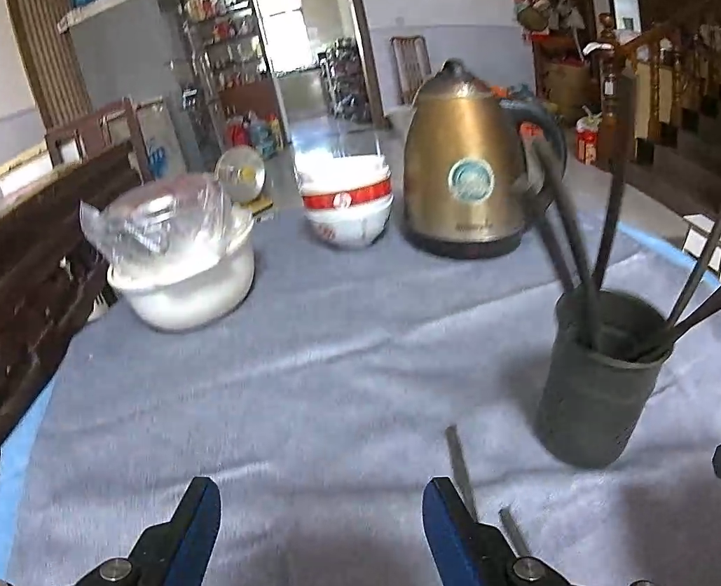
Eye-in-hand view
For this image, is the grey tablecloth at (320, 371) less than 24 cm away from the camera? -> No
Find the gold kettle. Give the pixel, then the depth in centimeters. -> (462, 175), 46 cm
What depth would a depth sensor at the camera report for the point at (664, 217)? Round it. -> 206 cm
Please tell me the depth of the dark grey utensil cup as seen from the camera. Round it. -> 21 cm
